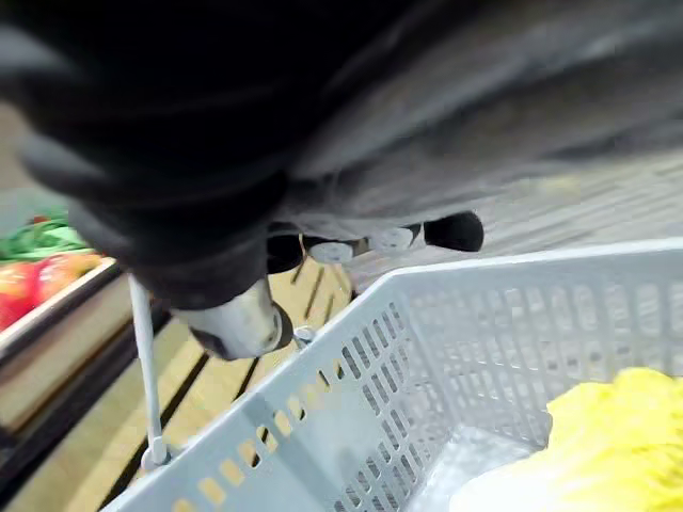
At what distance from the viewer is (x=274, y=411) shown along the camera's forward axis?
0.758ft

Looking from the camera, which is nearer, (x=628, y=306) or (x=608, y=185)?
(x=628, y=306)

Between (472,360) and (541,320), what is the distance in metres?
0.080

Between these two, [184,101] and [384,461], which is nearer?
[184,101]

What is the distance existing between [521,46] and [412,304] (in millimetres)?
293

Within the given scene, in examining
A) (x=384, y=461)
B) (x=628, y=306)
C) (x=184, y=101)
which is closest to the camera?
(x=184, y=101)

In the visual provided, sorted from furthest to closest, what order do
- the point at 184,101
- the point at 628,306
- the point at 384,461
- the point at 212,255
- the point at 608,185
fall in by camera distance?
the point at 608,185 > the point at 384,461 > the point at 628,306 > the point at 212,255 > the point at 184,101

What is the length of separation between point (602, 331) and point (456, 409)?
173mm

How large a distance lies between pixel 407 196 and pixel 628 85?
0.035m

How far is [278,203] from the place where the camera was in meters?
0.070

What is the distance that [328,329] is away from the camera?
26.2 cm

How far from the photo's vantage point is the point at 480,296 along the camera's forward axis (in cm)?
27.6

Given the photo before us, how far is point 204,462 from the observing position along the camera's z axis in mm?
199

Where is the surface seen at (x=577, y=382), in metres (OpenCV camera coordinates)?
(0.186, 0.087, 0.246)

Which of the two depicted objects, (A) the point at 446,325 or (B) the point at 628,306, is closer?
(B) the point at 628,306

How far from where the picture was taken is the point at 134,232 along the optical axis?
0.062 meters

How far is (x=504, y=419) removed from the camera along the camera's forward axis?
312 mm

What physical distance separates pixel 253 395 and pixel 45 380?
0.832 feet

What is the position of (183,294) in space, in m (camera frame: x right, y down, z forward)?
(-0.036, 0.006, 0.077)

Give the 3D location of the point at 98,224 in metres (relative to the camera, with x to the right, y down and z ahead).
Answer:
(-0.045, -0.008, 0.062)

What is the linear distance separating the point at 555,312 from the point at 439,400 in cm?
15.8

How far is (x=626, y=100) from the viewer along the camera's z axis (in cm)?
4.3

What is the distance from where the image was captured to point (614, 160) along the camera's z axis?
5.2 cm
